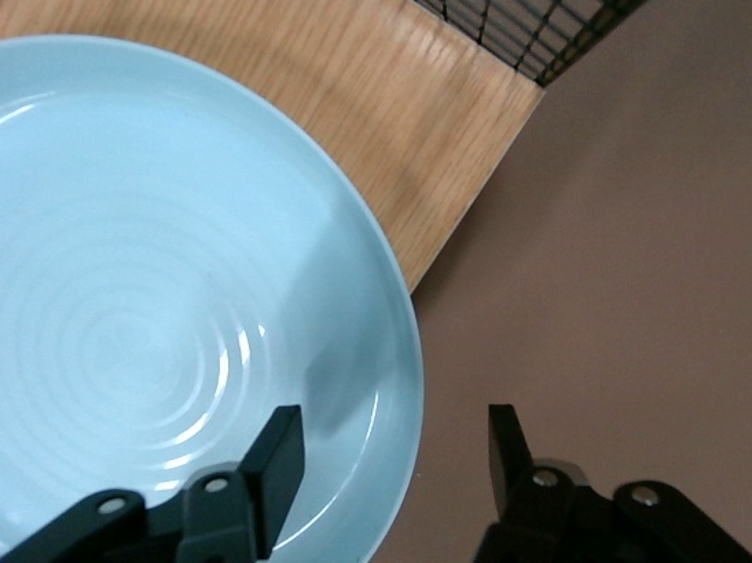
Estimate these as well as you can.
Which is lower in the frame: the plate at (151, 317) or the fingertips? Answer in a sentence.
In the frame, the fingertips appear lower than the plate at (151, 317).

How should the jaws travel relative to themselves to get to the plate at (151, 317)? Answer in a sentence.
Your fingertips get to the plate at (151, 317) if you move the hand 7.7 cm left, 3.3 cm up and 0.7 cm forward.

